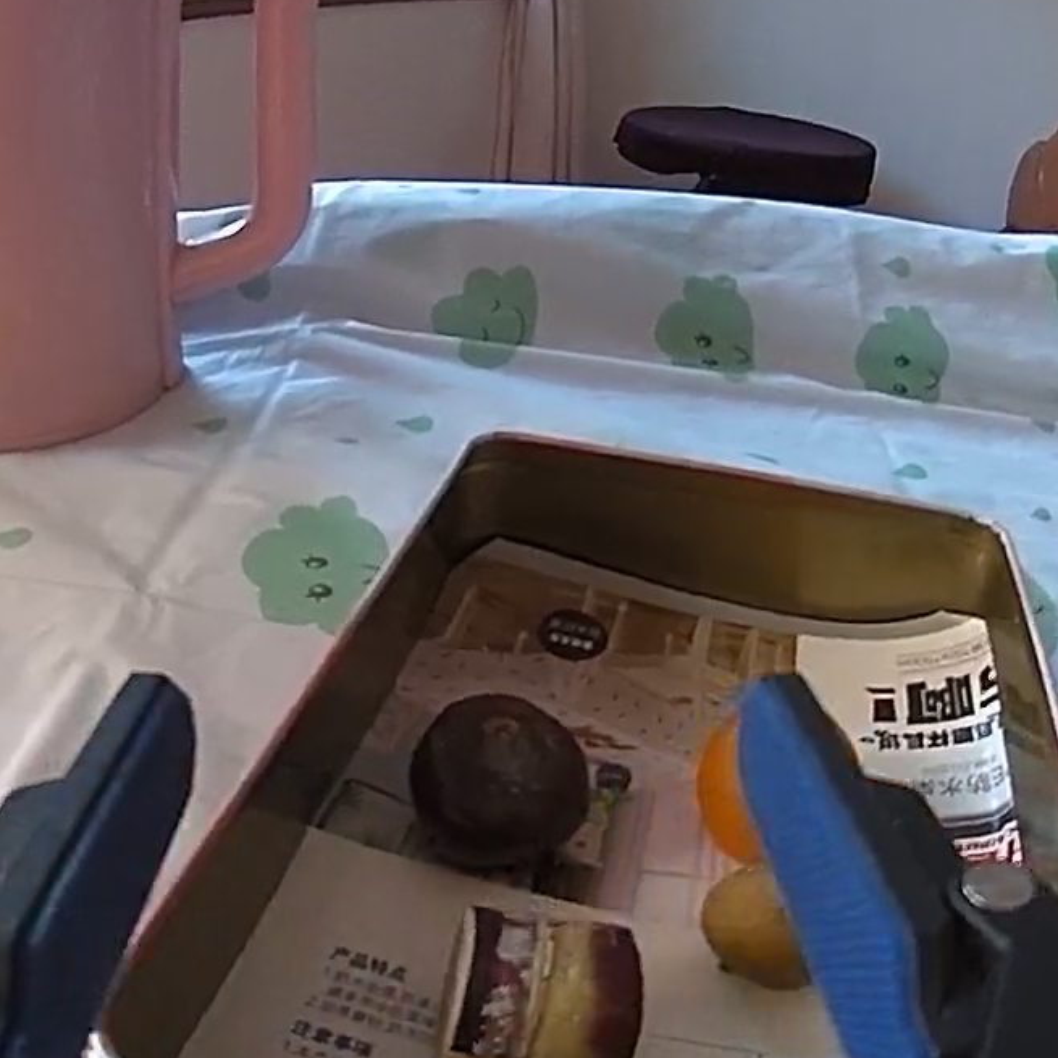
In this picture, how far from the camera is the dark round fruit at pixel (493,771)? Reply in plain English. 19.0 centimetres, roughly.
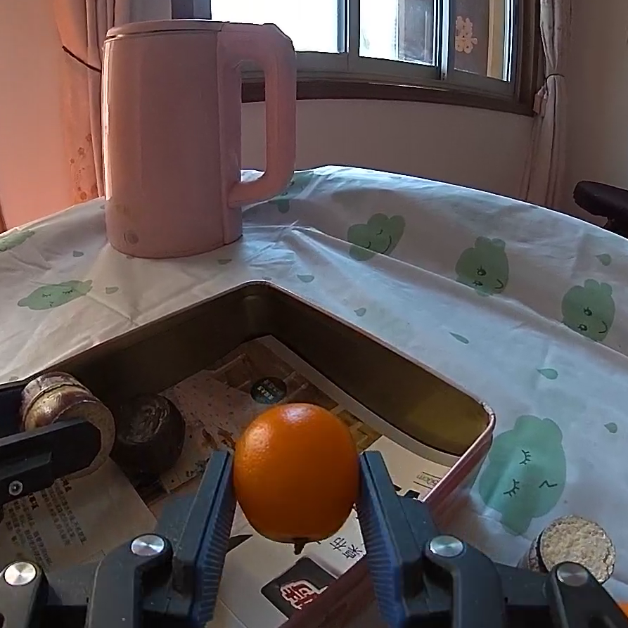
In this picture, how far from the camera is the tangerine at pixel (296,477)? Reply in plain English. 10.3 centimetres, roughly.
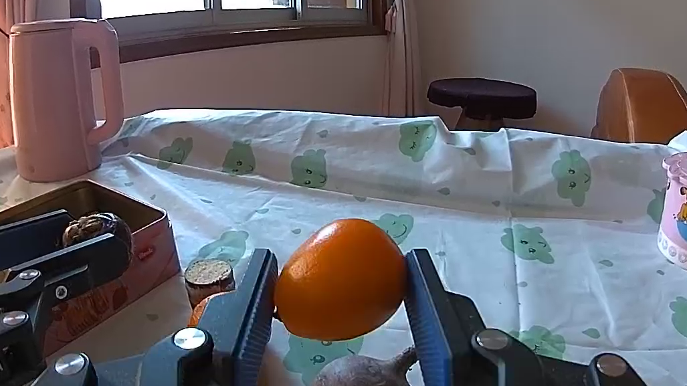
In this picture, how far from the camera is the tangerine at pixel (340,283)? Reply in plain English. 10.1 centimetres, roughly.
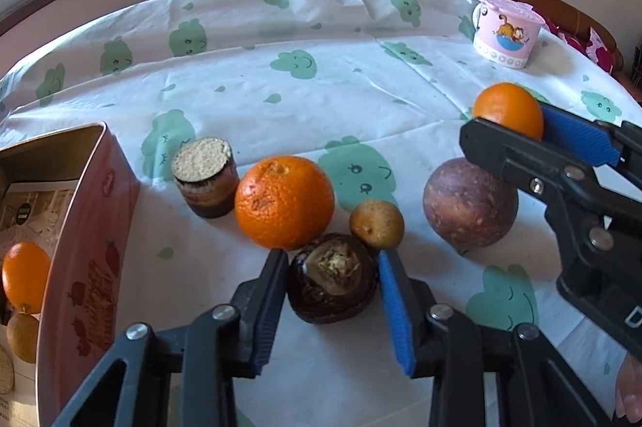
In this picture, how far from the camera is the small orange fruit at pixel (286,201)? Reply in plain English. 12.2 centimetres, roughly.
